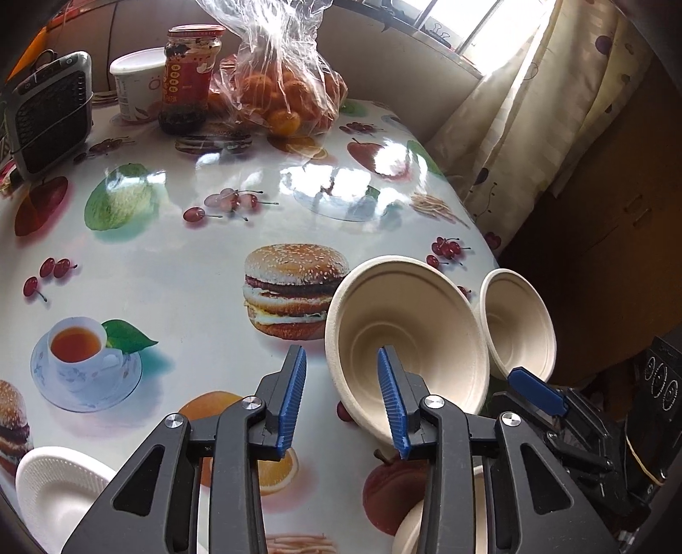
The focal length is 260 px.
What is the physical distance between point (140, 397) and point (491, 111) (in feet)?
2.518

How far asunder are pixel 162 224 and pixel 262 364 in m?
0.140

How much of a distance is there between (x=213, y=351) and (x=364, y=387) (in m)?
0.106

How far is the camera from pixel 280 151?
0.275 m

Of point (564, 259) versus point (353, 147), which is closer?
point (353, 147)

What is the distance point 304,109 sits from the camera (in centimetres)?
26.3

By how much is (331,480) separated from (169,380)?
0.406 ft

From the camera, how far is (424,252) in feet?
0.921

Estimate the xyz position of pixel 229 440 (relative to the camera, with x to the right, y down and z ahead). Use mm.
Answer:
(-30, 42, 59)

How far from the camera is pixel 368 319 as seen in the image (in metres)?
0.195

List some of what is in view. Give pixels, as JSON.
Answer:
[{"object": "red-labelled jar", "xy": [190, 77]}, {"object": "white tub", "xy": [137, 83]}, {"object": "small grey heater", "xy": [51, 115]}]

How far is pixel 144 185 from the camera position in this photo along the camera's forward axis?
183 mm

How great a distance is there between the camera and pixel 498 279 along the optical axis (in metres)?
0.238

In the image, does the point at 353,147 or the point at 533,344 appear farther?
the point at 353,147

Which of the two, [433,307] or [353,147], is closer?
[433,307]

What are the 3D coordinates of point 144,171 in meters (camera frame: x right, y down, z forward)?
(-0.195, -0.115, 0.189)

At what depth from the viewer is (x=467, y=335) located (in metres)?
0.187

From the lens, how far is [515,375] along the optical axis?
16.2cm
